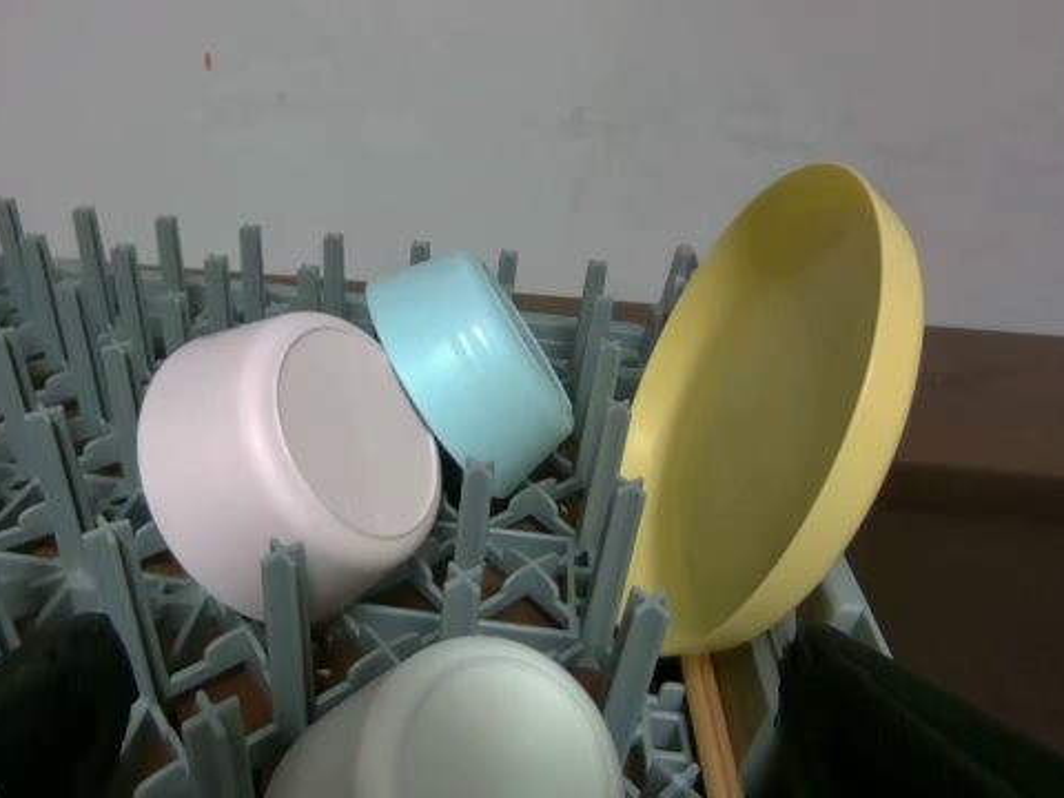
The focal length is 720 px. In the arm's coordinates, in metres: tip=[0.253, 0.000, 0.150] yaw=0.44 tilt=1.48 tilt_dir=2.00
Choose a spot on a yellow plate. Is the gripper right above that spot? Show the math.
Yellow plate: pixel (772, 400)
Where the gripper would land: below the picture
Offset right in the picture ≈ 0.123 m
Offset up in the picture ≈ 0.165 m
Picture right, in the arm's axes = (cos(yaw), sin(yaw)) = (cos(0.44), sin(0.44)) = (0.905, 0.426)
Picture up, in the arm's axes = (-sin(yaw), cos(yaw)) = (-0.426, 0.905)
Move = offset right × picture right + offset up × picture up = 0.123 × (0.905, 0.426) + 0.165 × (-0.426, 0.905) = (0.041, 0.202) m
Goal = tip + move = (0.253, 0.000) + (0.041, 0.202) = (0.294, 0.202) m
Length of the move = √(0.041² + 0.202²) = 0.206 m
Lined up (within 0.02 m)? 0.206 ≥ 0.02, so no
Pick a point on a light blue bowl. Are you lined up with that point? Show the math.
Light blue bowl: pixel (473, 366)
Where the gripper would land: below the picture
Offset right in the picture ≈ 0.012 m
Offset up in the picture ≈ 0.185 m
Picture right, in the arm's axes = (cos(yaw), sin(yaw)) = (cos(0.44), sin(0.44)) = (0.905, 0.426)
Picture up, in the arm's axes = (-sin(yaw), cos(yaw)) = (-0.426, 0.905)
Move = offset right × picture right + offset up × picture up = 0.012 × (0.905, 0.426) + 0.185 × (-0.426, 0.905) = (-0.068, 0.173) m
Goal = tip + move = (0.253, 0.000) + (-0.068, 0.173) = (0.185, 0.173) m
Length of the move = √((-0.068)² + 0.173²) = 0.186 m
Lined up (within 0.02 m)? 0.186 ≥ 0.02, so no
